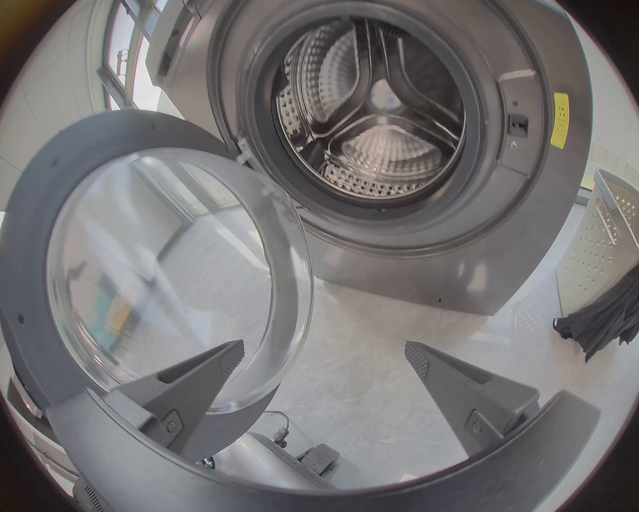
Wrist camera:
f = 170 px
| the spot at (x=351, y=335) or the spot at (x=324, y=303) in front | The spot at (x=351, y=335) |
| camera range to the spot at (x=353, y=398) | 14 inches |
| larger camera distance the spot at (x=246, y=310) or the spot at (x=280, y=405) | The spot at (x=246, y=310) |
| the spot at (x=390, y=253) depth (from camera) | 12 inches |
